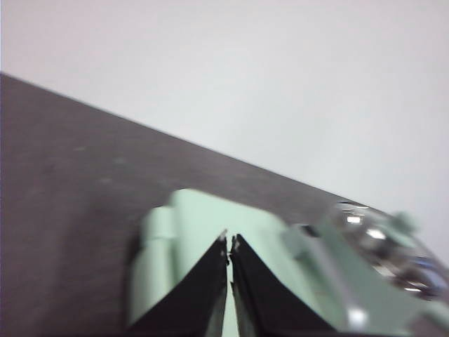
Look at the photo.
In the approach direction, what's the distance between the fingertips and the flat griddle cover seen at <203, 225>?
The flat griddle cover seen at <203, 225>: 19.5 cm.

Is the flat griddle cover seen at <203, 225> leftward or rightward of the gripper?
I'd say left.

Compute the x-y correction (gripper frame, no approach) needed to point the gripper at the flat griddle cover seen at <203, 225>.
Move 2.9 cm to the left and 10.6 cm down.

